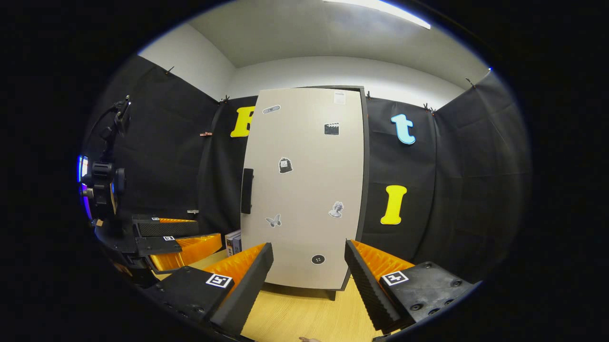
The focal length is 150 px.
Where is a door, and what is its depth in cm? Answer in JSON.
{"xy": [304, 190], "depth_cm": 40.1}
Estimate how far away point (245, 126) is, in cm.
102.2
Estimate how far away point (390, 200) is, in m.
0.827
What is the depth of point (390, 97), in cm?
95.6
